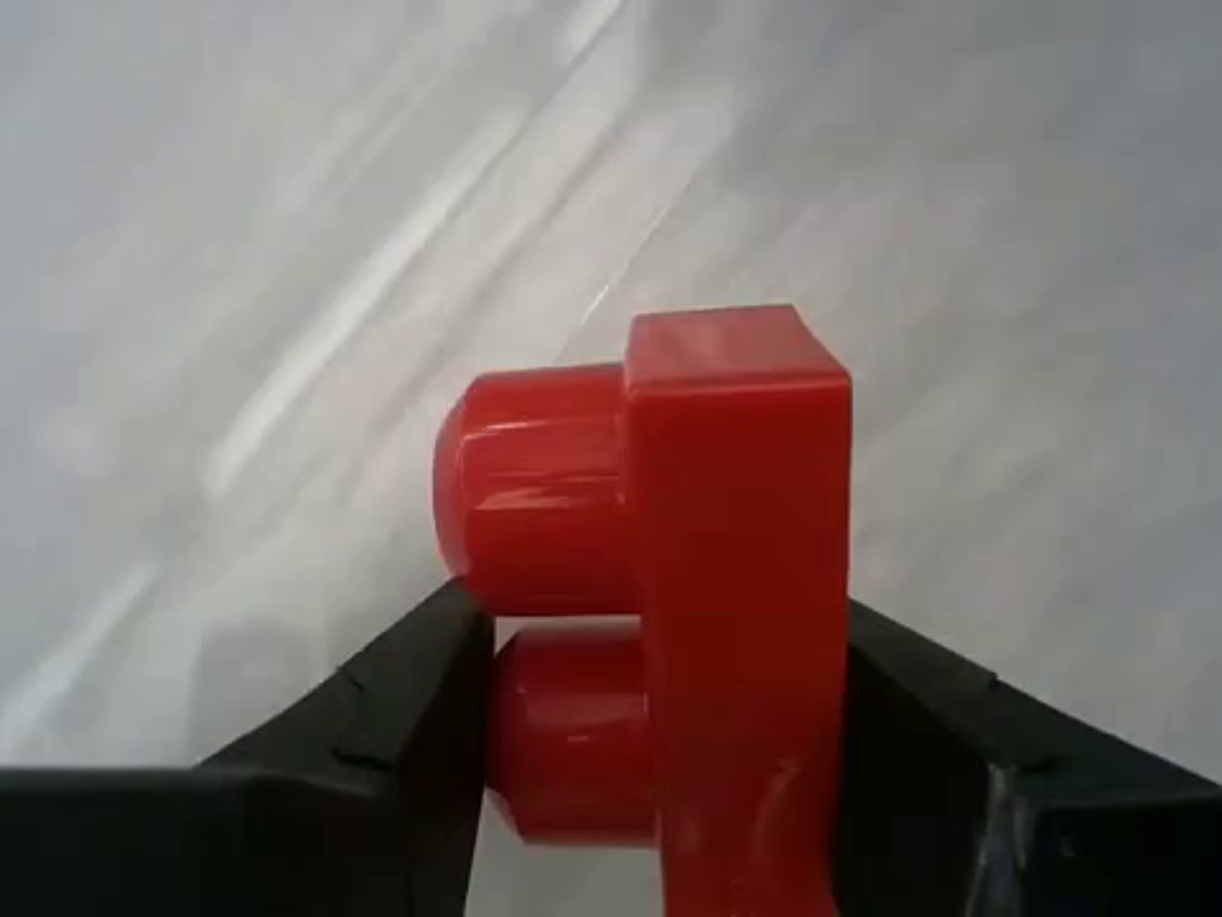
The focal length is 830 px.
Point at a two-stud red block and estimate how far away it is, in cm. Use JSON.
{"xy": [642, 480], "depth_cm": 7.1}
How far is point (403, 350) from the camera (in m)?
0.15
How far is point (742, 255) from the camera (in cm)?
16.2
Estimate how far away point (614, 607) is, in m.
0.09
